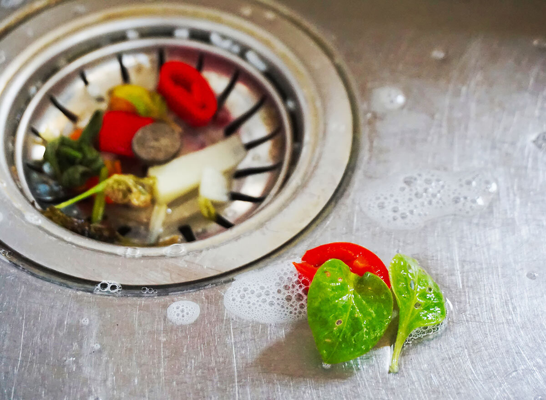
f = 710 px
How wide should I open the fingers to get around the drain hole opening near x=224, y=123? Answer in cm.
about 8.1 cm

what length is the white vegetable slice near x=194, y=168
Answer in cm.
about 2.9 cm

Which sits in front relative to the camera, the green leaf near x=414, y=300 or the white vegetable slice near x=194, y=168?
the green leaf

